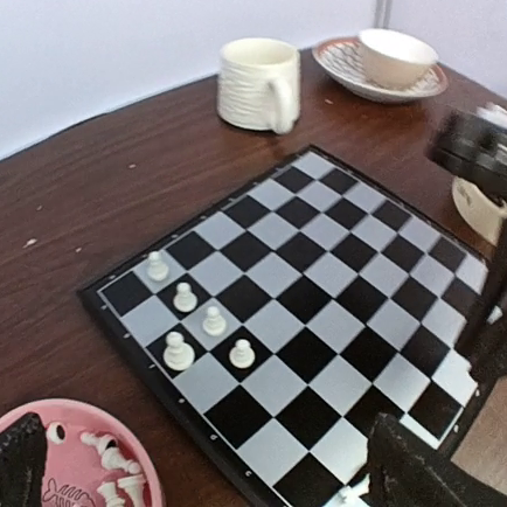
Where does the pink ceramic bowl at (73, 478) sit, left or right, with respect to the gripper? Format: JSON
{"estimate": "left"}
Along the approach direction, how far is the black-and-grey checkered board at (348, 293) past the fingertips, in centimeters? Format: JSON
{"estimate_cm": 17.9}
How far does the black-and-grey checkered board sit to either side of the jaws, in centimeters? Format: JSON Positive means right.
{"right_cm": 10.6}
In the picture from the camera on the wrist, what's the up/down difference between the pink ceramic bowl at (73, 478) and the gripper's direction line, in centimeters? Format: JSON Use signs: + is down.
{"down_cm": 14.2}
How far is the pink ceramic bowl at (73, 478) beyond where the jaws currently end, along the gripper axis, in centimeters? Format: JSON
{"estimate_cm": 6.5}
